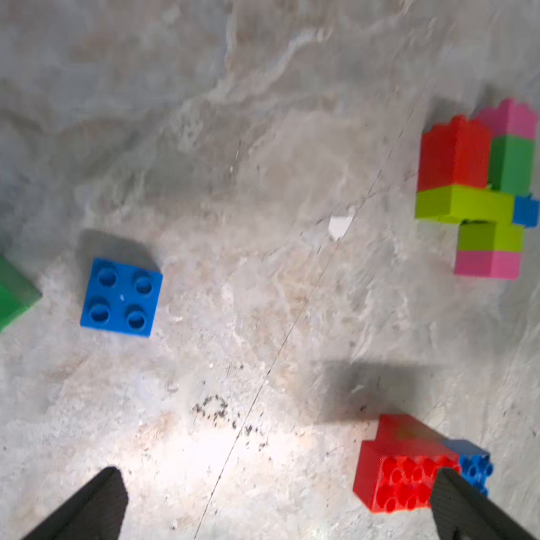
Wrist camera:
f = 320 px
**Would the loose blue brick at [120, 297] have to move leftward in the picture to reach its centre?**
no

**Facing the same way as the lens, would the loose blue brick at [120, 297] be off to your right or left?**
left

